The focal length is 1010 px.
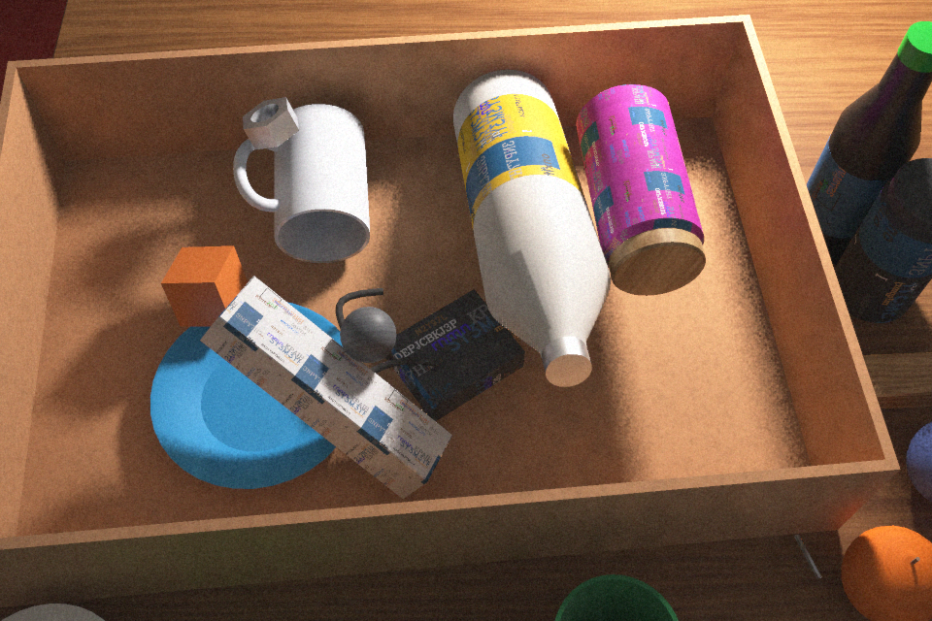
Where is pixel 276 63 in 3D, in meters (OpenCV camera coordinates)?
(-0.154, -0.201, 0.819)

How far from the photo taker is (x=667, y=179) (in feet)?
2.320

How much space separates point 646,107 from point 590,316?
17.7 cm

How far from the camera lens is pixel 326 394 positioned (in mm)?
691

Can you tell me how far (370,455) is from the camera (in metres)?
0.709

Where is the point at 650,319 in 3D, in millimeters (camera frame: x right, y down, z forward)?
(150, 7, 820)

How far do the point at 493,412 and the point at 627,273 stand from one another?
0.157 metres

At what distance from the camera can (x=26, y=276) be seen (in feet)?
2.573

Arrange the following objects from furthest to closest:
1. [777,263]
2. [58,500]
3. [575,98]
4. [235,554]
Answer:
[575,98], [777,263], [58,500], [235,554]

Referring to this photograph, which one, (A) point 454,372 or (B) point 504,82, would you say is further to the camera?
(B) point 504,82

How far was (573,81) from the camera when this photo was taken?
2.856ft

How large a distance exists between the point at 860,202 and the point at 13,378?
0.651 meters

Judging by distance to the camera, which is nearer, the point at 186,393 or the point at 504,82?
the point at 186,393

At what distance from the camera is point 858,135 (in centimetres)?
73.2

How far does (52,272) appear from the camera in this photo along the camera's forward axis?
83.8 centimetres

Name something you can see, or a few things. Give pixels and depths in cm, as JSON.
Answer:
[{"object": "box", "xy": [459, 353], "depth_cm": 77.3}]

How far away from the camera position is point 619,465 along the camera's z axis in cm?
75.6

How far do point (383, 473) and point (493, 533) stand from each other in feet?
0.319
